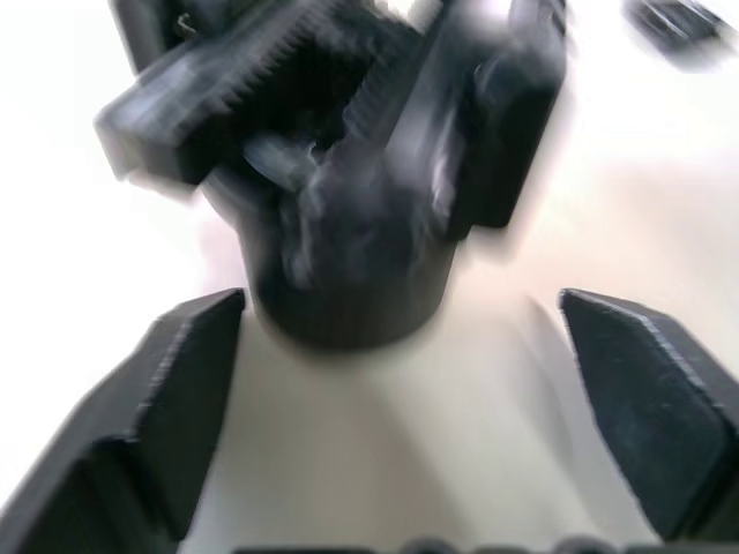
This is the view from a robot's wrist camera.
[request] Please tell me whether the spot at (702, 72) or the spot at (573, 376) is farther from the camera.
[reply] spot at (702, 72)
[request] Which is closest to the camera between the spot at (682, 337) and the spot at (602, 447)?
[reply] spot at (682, 337)
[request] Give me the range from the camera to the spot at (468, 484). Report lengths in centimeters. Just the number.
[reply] 9.0
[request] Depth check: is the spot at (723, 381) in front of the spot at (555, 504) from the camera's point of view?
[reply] yes
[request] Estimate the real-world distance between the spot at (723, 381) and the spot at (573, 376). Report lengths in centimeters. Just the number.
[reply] 4.3
